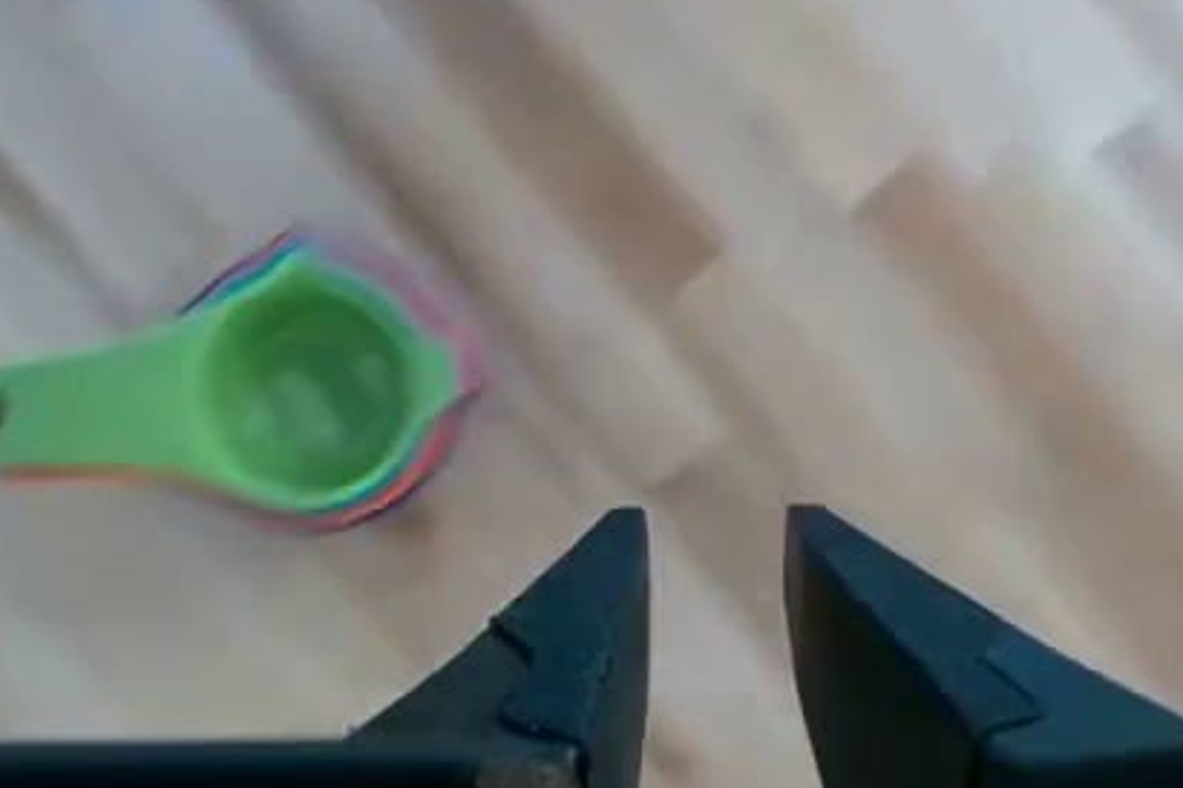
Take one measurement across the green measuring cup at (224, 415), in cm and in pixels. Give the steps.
Actual size ≈ 11.7 cm
Edge pixels: (53, 476), (436, 341)
Size in pixels = √((436 − 53)² + (476 − 341)²) = 406 px
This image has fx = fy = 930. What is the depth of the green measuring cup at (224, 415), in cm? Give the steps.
Depth = focal length × actual size / size in pixels = 930 × 11.7 / 406 = 26.8 cm
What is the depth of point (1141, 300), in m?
0.355
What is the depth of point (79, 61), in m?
0.324
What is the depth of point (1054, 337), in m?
0.351
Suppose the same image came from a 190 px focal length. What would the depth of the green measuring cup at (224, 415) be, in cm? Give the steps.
Depth = focal length × actual size / size in pixels = 190 × 11.7 / 406 = 5.5 cm
